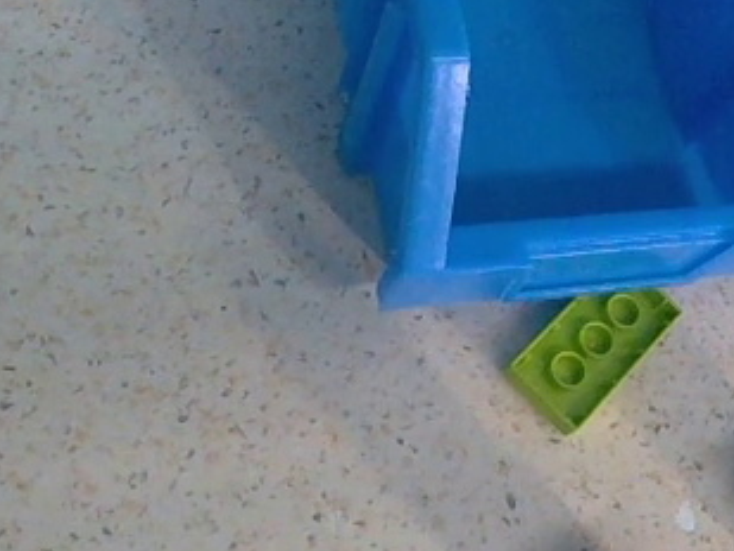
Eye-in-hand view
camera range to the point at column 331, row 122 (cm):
34.1
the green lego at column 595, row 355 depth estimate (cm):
31.4
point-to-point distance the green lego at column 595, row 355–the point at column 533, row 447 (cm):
3.8
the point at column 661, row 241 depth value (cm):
28.8
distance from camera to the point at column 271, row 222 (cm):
32.2
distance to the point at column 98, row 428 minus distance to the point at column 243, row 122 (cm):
-4.8
